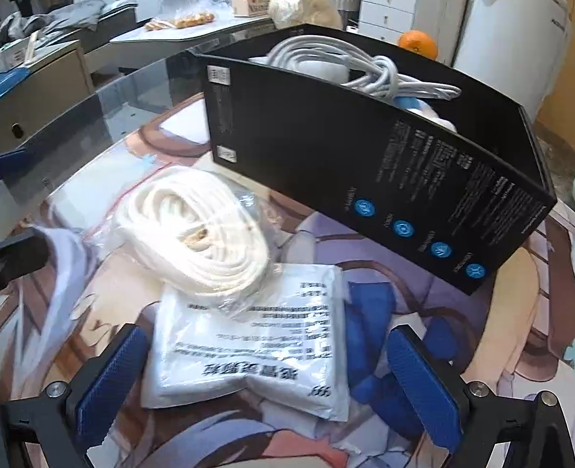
### How far is the black open box near <372, 165> from where the picture was taken?
Its depth is about 11.7 centimeters.

### Range to the spot at <169, 80>?
28.4 centimeters from the camera.

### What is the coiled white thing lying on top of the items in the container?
A coiled white cable or cord

### I want to know how far the spot at <234, 35> is from the camera.
That's 42.5 centimeters.

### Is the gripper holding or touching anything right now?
No, the gripper's fingers are open and not holding anything.

### Can you see whether the spot at <169, 386> or the spot at <261, 227> is farther from the camera?
The spot at <261, 227> lies farther out.

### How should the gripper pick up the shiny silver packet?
Grip it gently by its sides so the wrapper doesn't tear and what's inside isn't crushed.

